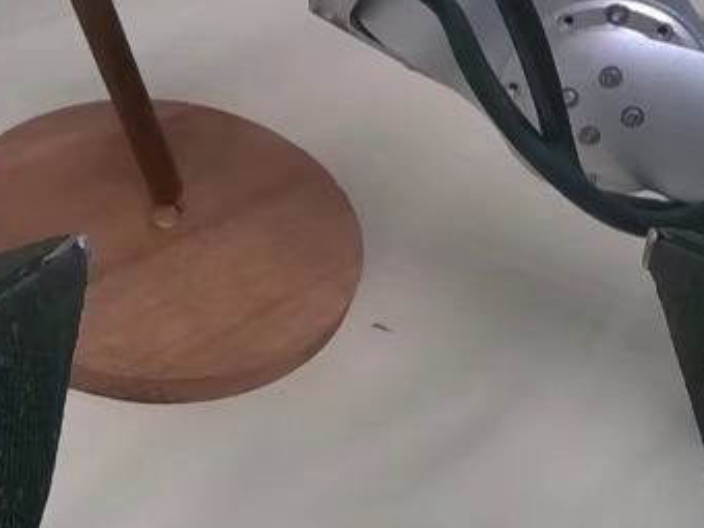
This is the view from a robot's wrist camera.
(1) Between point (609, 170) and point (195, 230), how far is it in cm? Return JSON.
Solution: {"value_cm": 13.6}
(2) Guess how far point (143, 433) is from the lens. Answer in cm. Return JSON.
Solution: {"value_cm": 23.2}
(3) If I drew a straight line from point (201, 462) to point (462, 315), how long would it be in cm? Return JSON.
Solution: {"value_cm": 11.1}
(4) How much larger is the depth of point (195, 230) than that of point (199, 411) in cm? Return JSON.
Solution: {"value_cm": 3.8}
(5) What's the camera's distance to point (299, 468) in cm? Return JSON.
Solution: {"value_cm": 23.7}
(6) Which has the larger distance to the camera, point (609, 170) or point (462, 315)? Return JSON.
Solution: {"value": "point (462, 315)"}
